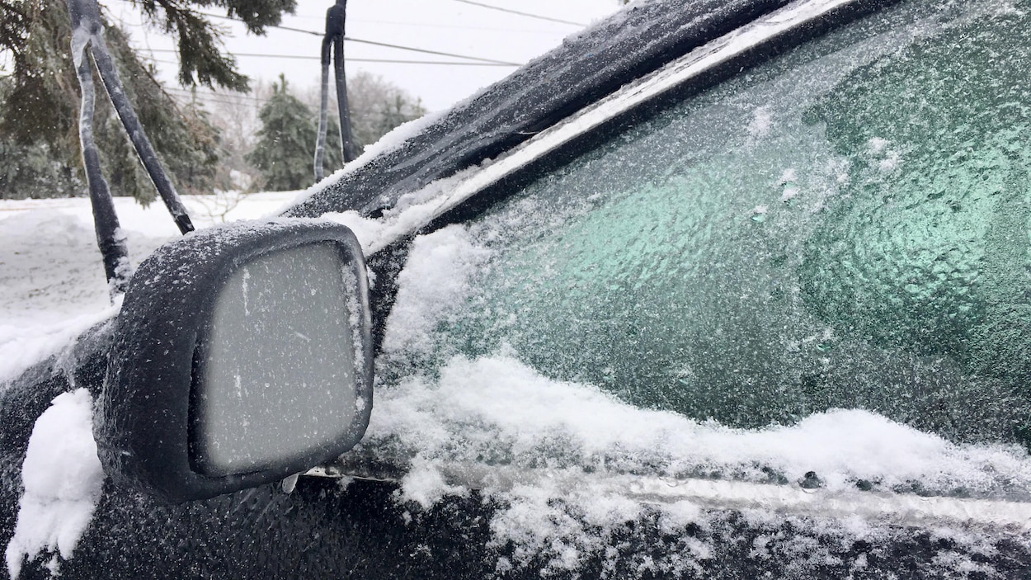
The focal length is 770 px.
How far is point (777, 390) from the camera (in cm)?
61.6
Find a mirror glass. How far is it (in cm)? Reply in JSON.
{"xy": [277, 361], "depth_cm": 59.3}
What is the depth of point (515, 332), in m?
0.649
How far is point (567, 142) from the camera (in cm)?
67.5
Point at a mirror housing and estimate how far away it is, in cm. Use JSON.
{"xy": [238, 359], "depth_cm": 57.7}
